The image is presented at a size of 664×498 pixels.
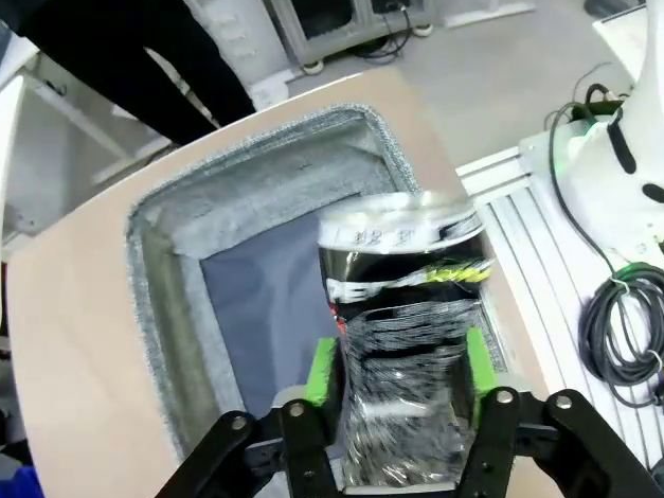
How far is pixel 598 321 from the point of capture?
0.376m

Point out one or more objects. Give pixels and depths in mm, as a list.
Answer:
- basket [169, 310]: 300 mm

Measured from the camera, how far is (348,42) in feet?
4.493

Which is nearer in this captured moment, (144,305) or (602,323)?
(144,305)

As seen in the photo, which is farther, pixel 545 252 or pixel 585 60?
pixel 585 60

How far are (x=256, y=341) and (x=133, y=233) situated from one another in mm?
138

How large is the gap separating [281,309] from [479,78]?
1.378 m

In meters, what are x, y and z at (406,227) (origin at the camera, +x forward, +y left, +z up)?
(0.113, -0.022, 0.006)

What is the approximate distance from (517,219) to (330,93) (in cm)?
28.4

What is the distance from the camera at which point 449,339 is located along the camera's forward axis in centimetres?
11.6

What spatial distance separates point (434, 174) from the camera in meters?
0.328

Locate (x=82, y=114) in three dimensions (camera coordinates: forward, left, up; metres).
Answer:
(1.183, 0.950, 0.514)

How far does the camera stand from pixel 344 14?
132.2cm

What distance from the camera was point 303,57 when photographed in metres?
1.373

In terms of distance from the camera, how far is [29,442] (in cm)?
34.5

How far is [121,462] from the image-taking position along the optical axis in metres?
0.317

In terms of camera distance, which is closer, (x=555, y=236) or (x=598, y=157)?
(x=598, y=157)

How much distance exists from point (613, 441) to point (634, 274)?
43.4 centimetres
